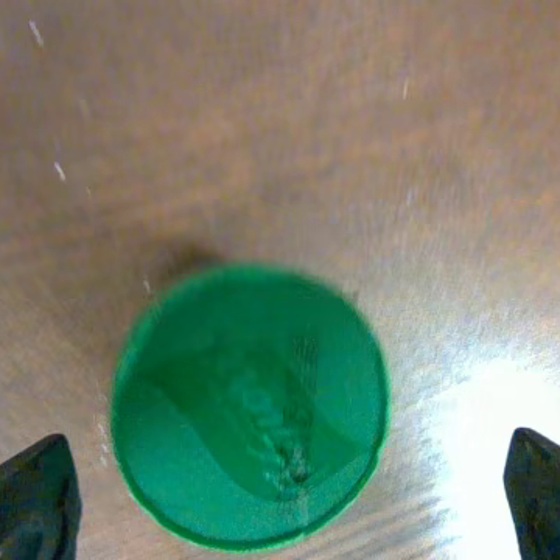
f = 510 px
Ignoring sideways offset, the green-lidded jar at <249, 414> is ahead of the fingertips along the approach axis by 2.4 centimeters.
